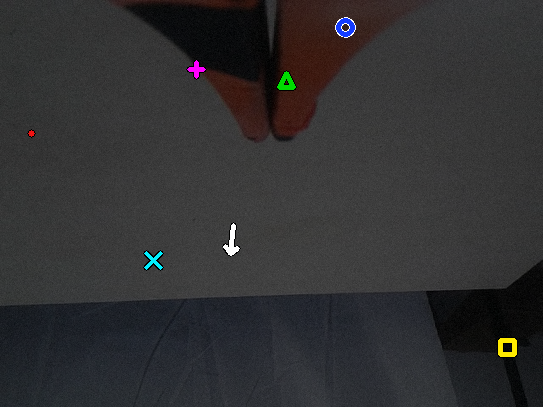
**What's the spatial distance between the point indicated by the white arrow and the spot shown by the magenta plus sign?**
around 286 millimeters

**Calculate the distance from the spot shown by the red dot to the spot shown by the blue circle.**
around 372 millimeters

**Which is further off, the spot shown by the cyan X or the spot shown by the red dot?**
the spot shown by the cyan X

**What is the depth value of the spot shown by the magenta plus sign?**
around 316 millimeters

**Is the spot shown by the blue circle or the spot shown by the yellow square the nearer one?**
the spot shown by the blue circle

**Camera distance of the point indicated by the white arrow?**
around 555 millimeters

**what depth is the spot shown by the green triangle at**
around 84 millimeters

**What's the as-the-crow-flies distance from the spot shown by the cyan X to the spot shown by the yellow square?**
around 608 millimeters

